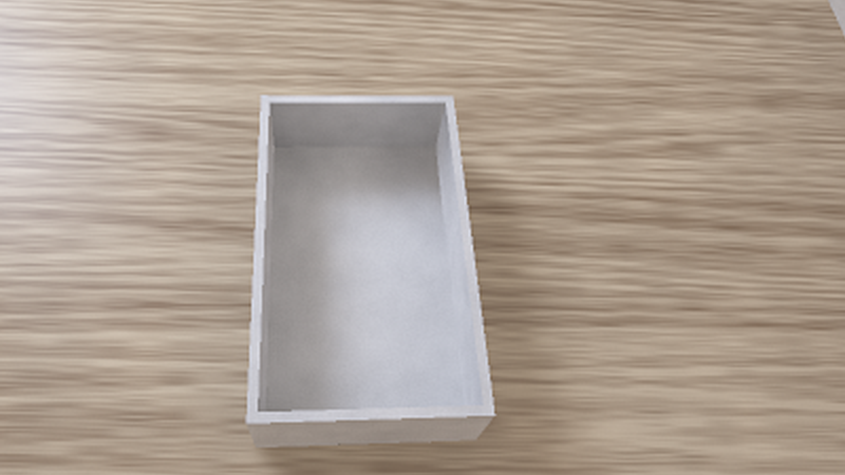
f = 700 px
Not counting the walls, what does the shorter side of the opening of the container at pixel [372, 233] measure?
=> about 8 centimeters
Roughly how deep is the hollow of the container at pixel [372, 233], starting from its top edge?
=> about 4 centimeters
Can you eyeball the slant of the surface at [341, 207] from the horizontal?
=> about 0 degrees
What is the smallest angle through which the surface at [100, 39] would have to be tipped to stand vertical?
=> about 90 degrees
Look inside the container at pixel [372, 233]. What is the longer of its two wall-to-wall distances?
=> about 14 centimeters
